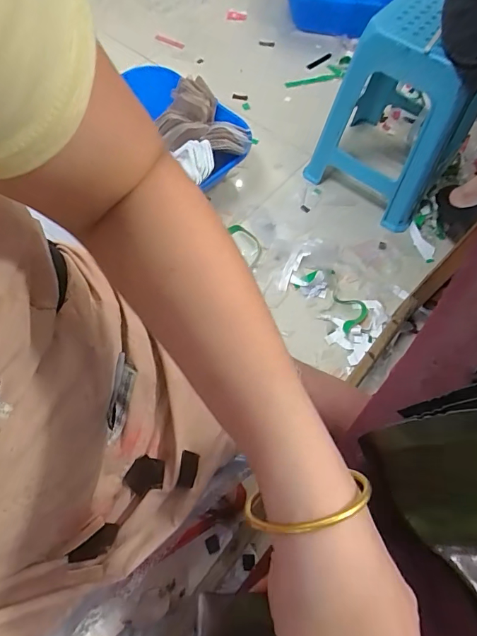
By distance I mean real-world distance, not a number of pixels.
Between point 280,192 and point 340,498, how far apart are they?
1218 millimetres

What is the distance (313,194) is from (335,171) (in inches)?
3.88

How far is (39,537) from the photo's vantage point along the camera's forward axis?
306mm

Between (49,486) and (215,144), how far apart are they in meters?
1.011

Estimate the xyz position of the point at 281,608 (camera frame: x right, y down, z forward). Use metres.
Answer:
(0.018, 0.119, 0.167)

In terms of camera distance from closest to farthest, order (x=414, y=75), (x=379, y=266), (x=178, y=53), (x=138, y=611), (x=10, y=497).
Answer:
1. (x=10, y=497)
2. (x=138, y=611)
3. (x=414, y=75)
4. (x=379, y=266)
5. (x=178, y=53)

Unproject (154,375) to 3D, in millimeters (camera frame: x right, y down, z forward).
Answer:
(-78, 53, 372)

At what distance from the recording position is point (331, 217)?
1261mm

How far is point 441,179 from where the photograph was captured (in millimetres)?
1260

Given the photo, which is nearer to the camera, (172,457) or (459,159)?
(172,457)

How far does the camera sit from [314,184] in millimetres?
1297

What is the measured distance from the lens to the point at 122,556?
1.165 ft

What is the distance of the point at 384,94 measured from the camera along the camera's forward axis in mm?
1251

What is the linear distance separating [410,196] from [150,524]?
1135mm

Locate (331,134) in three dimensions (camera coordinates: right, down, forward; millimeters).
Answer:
(281, -558, 1224)

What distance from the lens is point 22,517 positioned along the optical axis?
0.283 meters

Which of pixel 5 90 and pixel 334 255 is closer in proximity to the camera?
pixel 5 90

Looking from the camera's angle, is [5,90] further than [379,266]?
No

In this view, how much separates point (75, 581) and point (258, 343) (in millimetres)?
292

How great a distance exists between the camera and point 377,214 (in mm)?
1234

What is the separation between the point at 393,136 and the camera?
1.387m

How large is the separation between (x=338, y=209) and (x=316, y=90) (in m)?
0.549

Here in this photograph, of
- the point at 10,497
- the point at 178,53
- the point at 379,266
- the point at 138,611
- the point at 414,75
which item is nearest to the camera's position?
the point at 10,497
